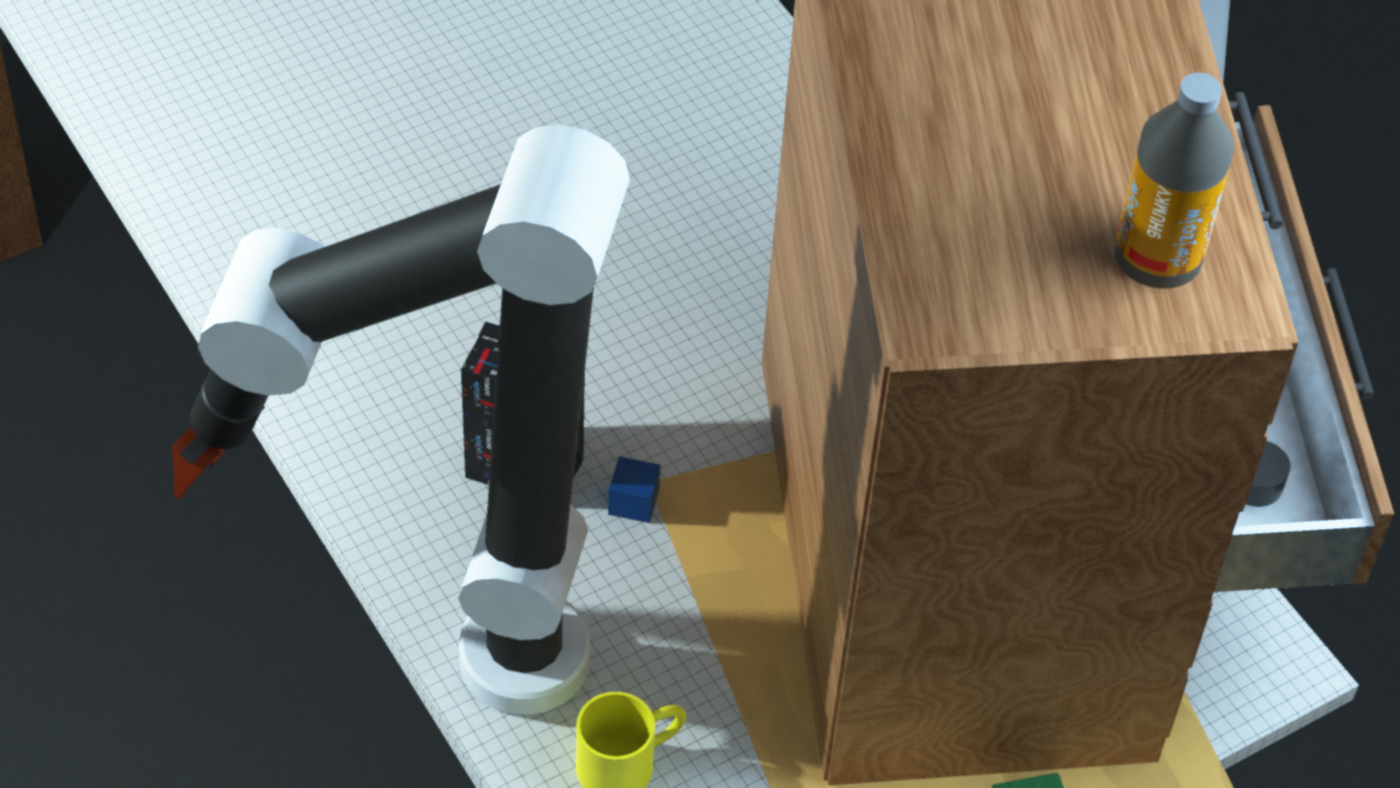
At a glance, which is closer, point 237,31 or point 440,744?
point 237,31

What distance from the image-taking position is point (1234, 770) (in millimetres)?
3750

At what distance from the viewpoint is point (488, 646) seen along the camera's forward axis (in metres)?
2.699

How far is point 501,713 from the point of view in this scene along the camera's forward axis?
8.878ft

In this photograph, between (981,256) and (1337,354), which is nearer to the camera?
(981,256)

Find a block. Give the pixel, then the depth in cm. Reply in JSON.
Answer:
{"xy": [634, 489], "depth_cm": 281.6}

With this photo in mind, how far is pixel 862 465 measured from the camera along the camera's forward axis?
2.326 metres

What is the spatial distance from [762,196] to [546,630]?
2.286 ft

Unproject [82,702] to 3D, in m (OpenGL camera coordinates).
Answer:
(-0.796, -0.398, -3.742)

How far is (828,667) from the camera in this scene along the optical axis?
259.8cm

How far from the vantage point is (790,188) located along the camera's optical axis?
8.756 ft

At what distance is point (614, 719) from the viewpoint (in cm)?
266.9

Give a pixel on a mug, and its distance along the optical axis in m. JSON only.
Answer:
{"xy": [620, 740], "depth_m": 2.689}

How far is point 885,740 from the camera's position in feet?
8.590

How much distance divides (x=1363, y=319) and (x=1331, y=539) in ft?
5.977

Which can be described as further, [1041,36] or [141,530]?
[141,530]

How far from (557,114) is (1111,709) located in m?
0.966

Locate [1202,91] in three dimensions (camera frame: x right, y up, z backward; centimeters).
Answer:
(36.6, 22.0, -211.3)

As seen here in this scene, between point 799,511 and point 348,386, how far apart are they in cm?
50.3
